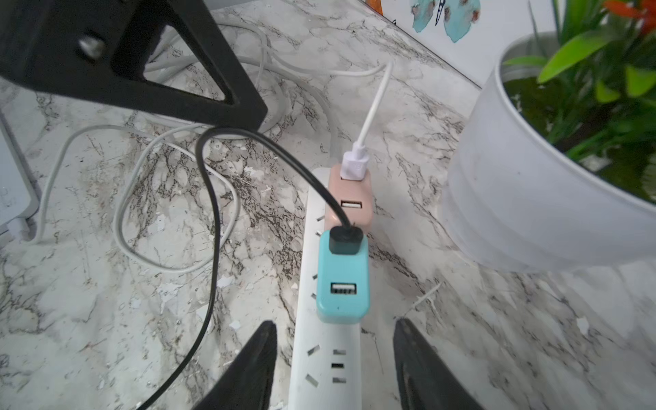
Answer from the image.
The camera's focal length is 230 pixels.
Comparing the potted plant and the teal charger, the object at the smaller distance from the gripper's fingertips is the teal charger.
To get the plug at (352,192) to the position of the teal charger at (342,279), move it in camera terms 0.7 cm left, 3.9 cm down and 2.4 cm back.
